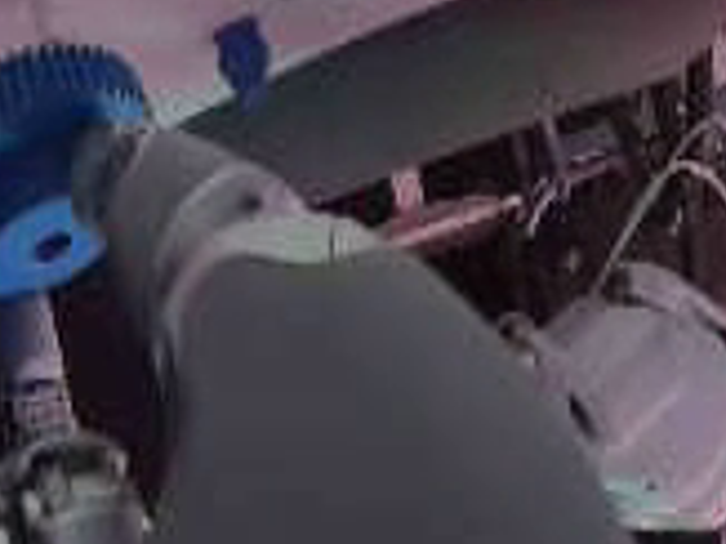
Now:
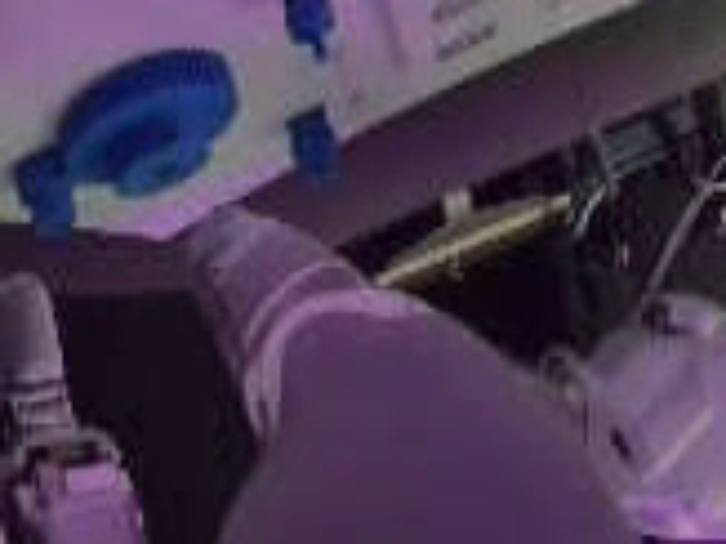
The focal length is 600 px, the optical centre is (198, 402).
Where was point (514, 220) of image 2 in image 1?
[464, 216]
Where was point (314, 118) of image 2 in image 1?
[244, 30]
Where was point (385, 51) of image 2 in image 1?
out of view
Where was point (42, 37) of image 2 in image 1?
out of view
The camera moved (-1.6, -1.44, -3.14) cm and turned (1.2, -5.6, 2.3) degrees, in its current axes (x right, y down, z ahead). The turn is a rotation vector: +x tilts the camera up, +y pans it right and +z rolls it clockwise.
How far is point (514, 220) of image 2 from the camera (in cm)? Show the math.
Match in image 1: (464, 216)
Lens distortion: too large to triangulate
Depth ≈ 147.0 cm
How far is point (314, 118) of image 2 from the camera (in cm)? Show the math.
Match in image 1: (244, 30)
Lens distortion: too large to triangulate
Depth ≈ 24.9 cm
